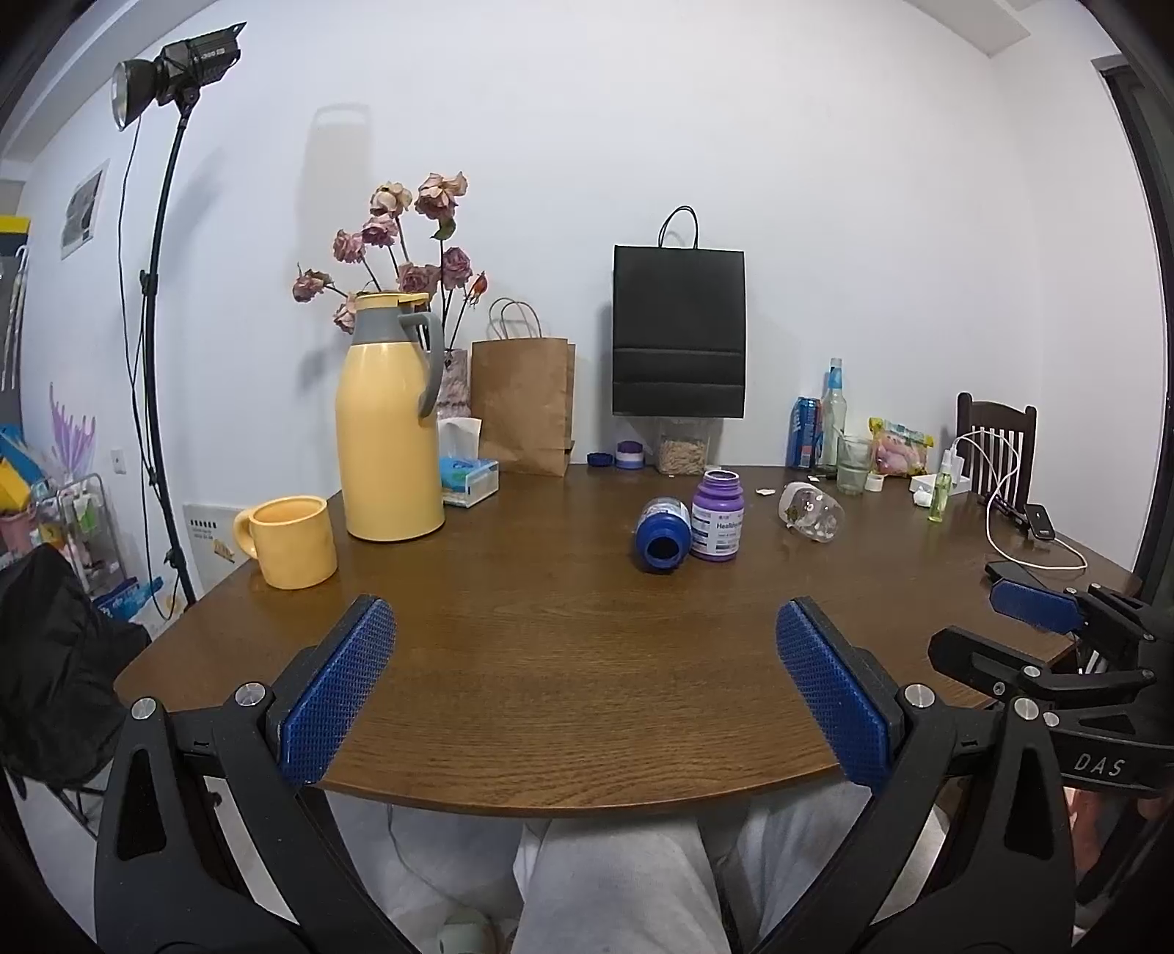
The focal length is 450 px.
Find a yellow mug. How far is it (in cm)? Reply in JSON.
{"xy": [294, 541], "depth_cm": 38.8}
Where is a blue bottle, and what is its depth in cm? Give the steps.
Position in the image: (662, 534)
Edges: (633, 535), (691, 535)
Apparent span = 691 - 633 = 58 px
Physical span ≈ 6.3 cm
Distance = focal length × physical span / apparent span = 450 × 6.3 / 58 = 48.9 cm
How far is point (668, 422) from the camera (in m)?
0.910
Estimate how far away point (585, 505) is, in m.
0.704
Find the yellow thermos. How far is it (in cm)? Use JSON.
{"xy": [389, 426], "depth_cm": 50.0}
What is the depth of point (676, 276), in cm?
77.2
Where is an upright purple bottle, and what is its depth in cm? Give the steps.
Position in the image: (717, 516)
Edges: (710, 561), (722, 469)
Apparent span = √((722 - 710)² + (561 - 469)²) = 93 px
Physical span ≈ 11.0 cm
Distance = focal length × physical span / apparent span = 450 × 11.0 / 93 = 53.2 cm
